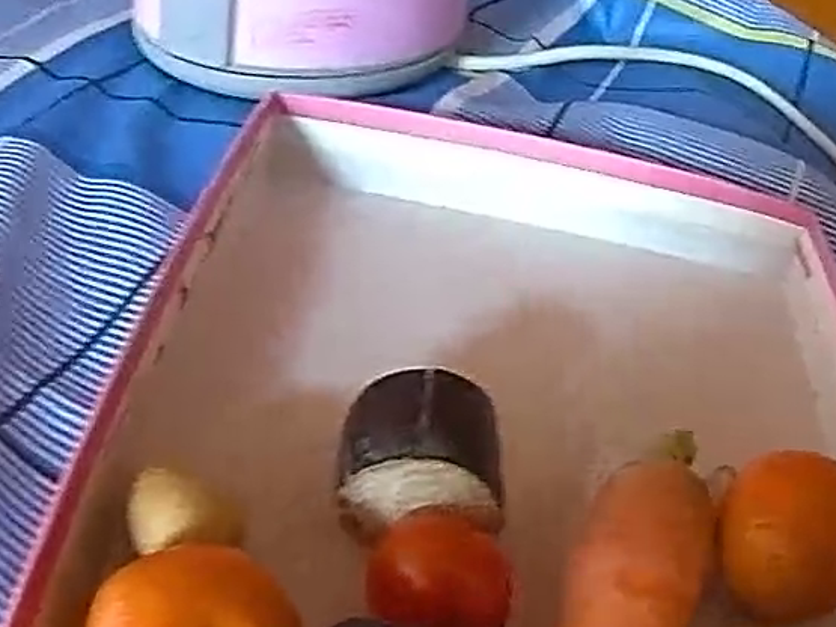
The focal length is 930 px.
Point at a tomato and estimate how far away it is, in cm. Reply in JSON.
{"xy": [434, 578], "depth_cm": 17.3}
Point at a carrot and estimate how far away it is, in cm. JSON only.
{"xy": [643, 550], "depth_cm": 18.4}
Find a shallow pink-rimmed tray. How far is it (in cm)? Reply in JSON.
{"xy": [610, 299], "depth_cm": 28.3}
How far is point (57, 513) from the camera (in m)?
0.157
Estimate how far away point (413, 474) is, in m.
0.182
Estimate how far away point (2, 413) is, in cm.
20.1
